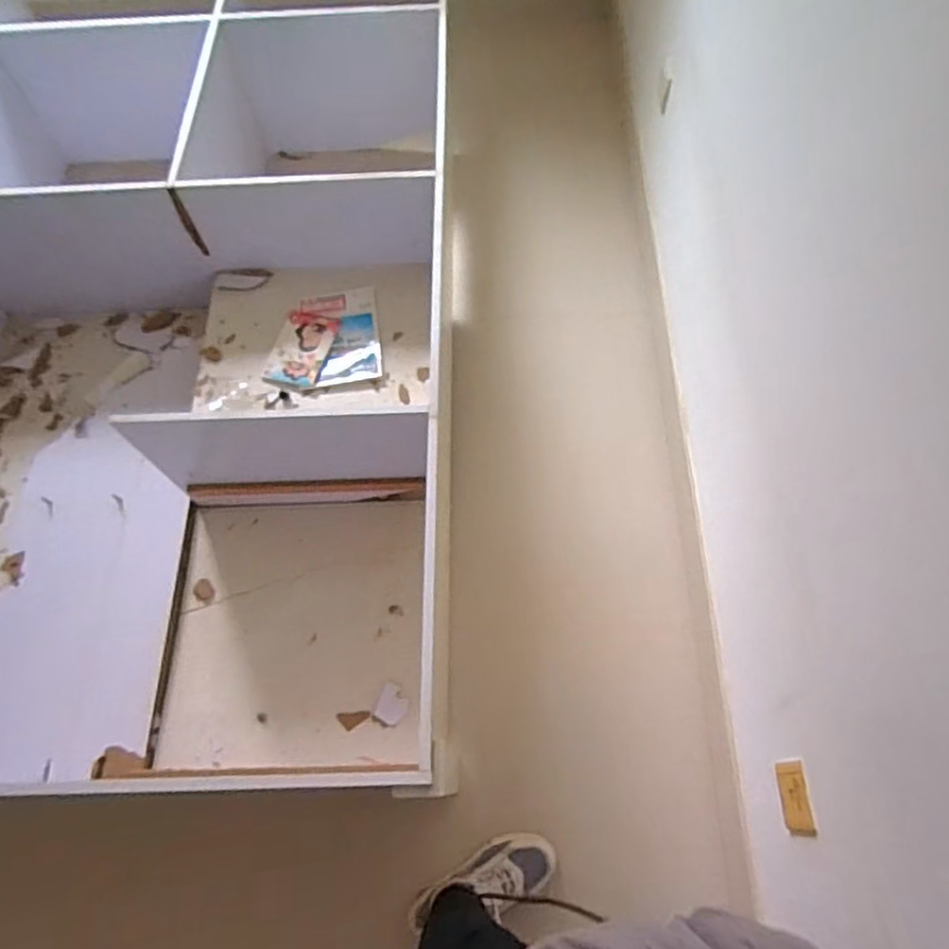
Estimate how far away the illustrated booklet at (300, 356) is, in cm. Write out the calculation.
Opposite edges: (317, 314), (284, 389)
Real size ≈ 19.2 cm
Size in the image = √((317 − 284)² + (389 − 314)²) = 82 px
Focal length ≈ 650 px
Depth = focal length × real size ÷ size in the image = 650 × 19.2 ÷ 82 = 152.2 cm
